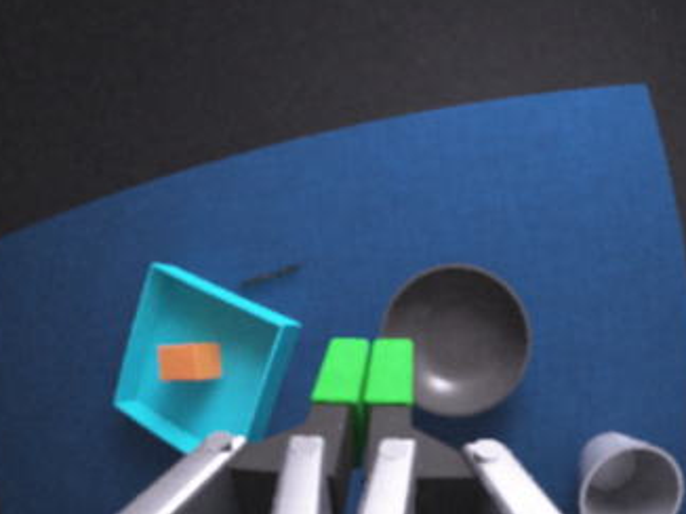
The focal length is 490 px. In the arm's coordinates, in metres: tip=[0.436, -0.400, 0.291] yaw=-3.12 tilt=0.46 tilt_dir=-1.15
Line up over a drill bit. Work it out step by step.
Drill bit: pixel (268, 277)
Where the gripper would land: (468, 338)
Offset right in the picture ~ -0.193 m
Offset up in the picture ~ 0.056 m
Picture right, in the arm's axes = (cos(yaw), sin(yaw)) = (cos(-3.12), sin(-3.12)) = (-1.000, -0.022)
Picture up, in the arm's axes = (-sin(yaw), cos(yaw)) = (0.022, -1.000)
Move = offset right * picture right + offset up * picture up = -0.193 * (-1.000, -0.022) + 0.056 * (0.022, -1.000) = (0.194, -0.052) m
Goal = tip + move = (0.436, -0.400) + (0.194, -0.052) = (0.630, -0.452) m
Distance to move = sqrt(0.194**2 + (-0.052)**2) = 0.201 m
Already lined up (within 0.02 m)? 0.201 >= 0.02, so no
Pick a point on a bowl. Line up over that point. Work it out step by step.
Bowl: pixel (459, 338)
Where the gripper would land: (468, 338)
Offset right in the picture ~ -0.008 m
Offset up in the picture ~ 0.000 m
Picture right, in the arm's axes = (cos(yaw), sin(yaw)) = (cos(-3.12), sin(-3.12)) = (-1.000, -0.022)
Picture up, in the arm's axes = (-sin(yaw), cos(yaw)) = (0.022, -1.000)
Move = offset right * picture right + offset up * picture up = -0.008 * (-1.000, -0.022) + 0.000 * (0.022, -1.000) = (0.008, 0.000) m
Goal = tip + move = (0.436, -0.400) + (0.008, 0.000) = (0.444, -0.400) m
Distance to move = sqrt(0.008**2 + 0.000**2) = 0.008 m
Already lined up (within 0.02 m)? 0.008 < 0.02, so yes
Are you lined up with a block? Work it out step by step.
Block: pixel (190, 361)
Where the gripper would land: (468, 338)
Offset right in the picture ~ -0.257 m
Offset up in the picture ~ -0.027 m
Picture right, in the arm's axes = (cos(yaw), sin(yaw)) = (cos(-3.12), sin(-3.12)) = (-1.000, -0.022)
Picture up, in the arm's axes = (-sin(yaw), cos(yaw)) = (0.022, -1.000)
Move = offset right * picture right + offset up * picture up = -0.257 * (-1.000, -0.022) + (-0.027) * (0.022, -1.000) = (0.256, 0.033) m
Goal = tip + move = (0.436, -0.400) + (0.256, 0.033) = (0.692, -0.367) m
Distance to move = sqrt(0.256**2 + 0.033**2) = 0.258 m
Lined up (within 0.02 m)? 0.258 >= 0.02, so no
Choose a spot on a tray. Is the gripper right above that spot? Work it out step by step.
Tray: pixel (238, 354)
Where the gripper would land: (468, 338)
Offset right in the picture ~ -0.228 m
Offset up in the picture ~ -0.022 m
Picture right, in the arm's axes = (cos(yaw), sin(yaw)) = (cos(-3.12), sin(-3.12)) = (-1.000, -0.022)
Picture up, in the arm's axes = (-sin(yaw), cos(yaw)) = (0.022, -1.000)
Move = offset right * picture right + offset up * picture up = -0.228 * (-1.000, -0.022) + (-0.022) * (0.022, -1.000) = (0.228, 0.027) m
Goal = tip + move = (0.436, -0.400) + (0.228, 0.027) = (0.664, -0.373) m
Distance to move = sqrt(0.228**2 + 0.027**2) = 0.230 m
Lined up (within 0.02 m)? 0.230 >= 0.02, so no
